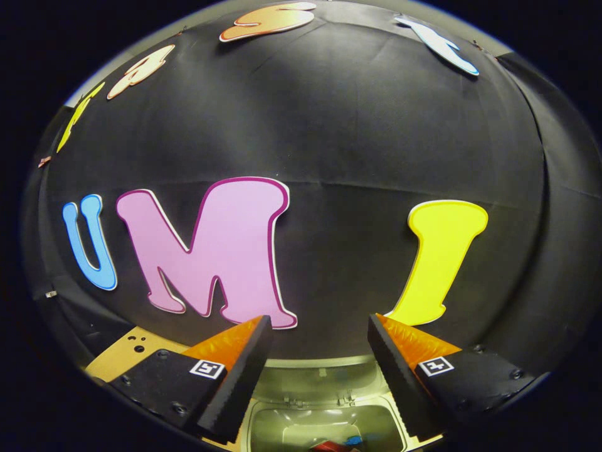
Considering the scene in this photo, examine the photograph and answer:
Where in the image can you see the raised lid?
(318, 372)

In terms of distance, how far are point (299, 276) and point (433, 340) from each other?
23.2cm

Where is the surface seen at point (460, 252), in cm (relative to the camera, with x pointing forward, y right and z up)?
(26.1, 26.9, -4.9)

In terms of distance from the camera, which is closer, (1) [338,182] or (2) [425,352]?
(2) [425,352]

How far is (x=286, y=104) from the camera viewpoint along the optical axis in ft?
0.746

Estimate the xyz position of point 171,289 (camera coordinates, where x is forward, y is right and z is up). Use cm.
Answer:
(32.8, -26.6, -14.0)

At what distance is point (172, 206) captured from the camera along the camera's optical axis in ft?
0.891

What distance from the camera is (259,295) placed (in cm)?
31.4

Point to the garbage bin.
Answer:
(317,433)

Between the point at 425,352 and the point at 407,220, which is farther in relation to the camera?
the point at 407,220

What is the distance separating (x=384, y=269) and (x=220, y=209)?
264 millimetres

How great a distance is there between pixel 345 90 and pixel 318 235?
24.0cm

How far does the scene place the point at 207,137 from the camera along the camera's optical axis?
24.3 cm

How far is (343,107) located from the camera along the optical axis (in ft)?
0.734

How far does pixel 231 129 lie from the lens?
9.46 inches

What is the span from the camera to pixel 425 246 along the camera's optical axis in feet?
0.860

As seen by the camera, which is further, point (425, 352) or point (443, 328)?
point (443, 328)

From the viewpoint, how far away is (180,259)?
0.979 feet

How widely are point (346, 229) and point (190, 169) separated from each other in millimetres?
248
